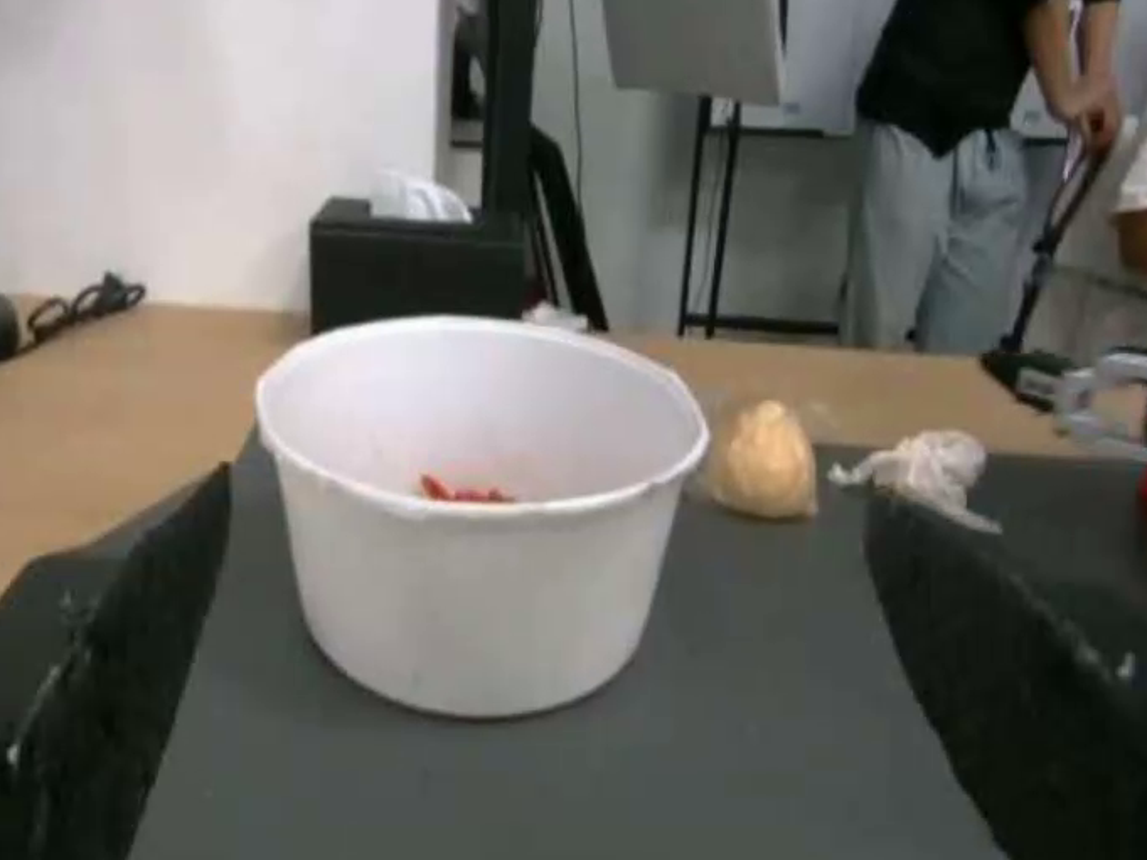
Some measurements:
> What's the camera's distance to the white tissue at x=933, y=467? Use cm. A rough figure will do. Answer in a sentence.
The camera sees the white tissue at x=933, y=467 at a depth of 56cm.
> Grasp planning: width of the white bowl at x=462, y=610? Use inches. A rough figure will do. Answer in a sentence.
Width-wise, the white bowl at x=462, y=610 comes in at 7in.
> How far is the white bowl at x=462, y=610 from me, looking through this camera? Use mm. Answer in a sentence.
From the lens, the white bowl at x=462, y=610 is about 349mm away.
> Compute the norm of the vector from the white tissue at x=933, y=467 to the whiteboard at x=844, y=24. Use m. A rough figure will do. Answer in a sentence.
The segment joining the white tissue at x=933, y=467 and the whiteboard at x=844, y=24 has a length of 2.55m.
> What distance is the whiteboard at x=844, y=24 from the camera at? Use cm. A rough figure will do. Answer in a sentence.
The whiteboard at x=844, y=24 sits 265cm from the camera.
